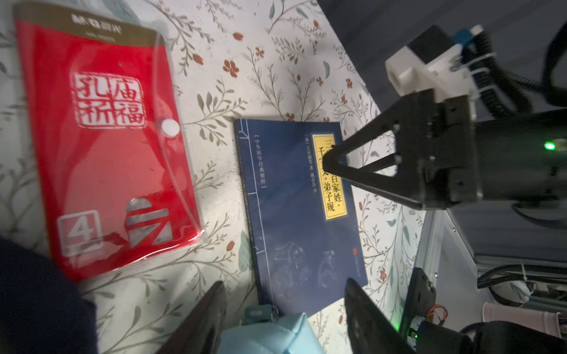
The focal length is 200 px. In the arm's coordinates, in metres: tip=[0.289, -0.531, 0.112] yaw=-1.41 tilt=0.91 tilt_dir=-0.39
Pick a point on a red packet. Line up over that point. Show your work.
Red packet: at (117, 186)
Where the gripper would land: (222, 268)
Error right in the image ~ -0.077 m
Error up in the image ~ 0.053 m
Image right, in the arm's axes = (cos(yaw), sin(yaw)) = (cos(-1.41), sin(-1.41)) = (0.160, -0.987)
Image up, in the arm's axes = (-sin(yaw), cos(yaw)) = (0.987, 0.160)
Move = error right * image right + error up * image up = -0.077 * (0.160, -0.987) + 0.053 * (0.987, 0.160) = (0.040, 0.084) m
Target = tip + move = (0.289, -0.531) + (0.040, 0.084) = (0.329, -0.447) m
Length of the move = sqrt(0.040**2 + 0.084**2) = 0.093 m
Lined up before the move (within 0.02 m)? 0.093 >= 0.02, so no
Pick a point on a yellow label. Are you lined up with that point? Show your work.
Yellow label: at (323, 140)
Where the gripper would land: (222, 268)
Error right in the image ~ 0.106 m
Error up in the image ~ 0.127 m
Image right, in the arm's axes = (cos(yaw), sin(yaw)) = (cos(-1.41), sin(-1.41)) = (0.160, -0.987)
Image up, in the arm's axes = (-sin(yaw), cos(yaw)) = (0.987, 0.160)
Move = error right * image right + error up * image up = 0.106 * (0.160, -0.987) + 0.127 * (0.987, 0.160) = (0.142, -0.084) m
Target = tip + move = (0.289, -0.531) + (0.142, -0.084) = (0.431, -0.615) m
Length of the move = sqrt(0.142**2 + (-0.084)**2) = 0.165 m
Lined up (within 0.02 m)? 0.165 >= 0.02, so no
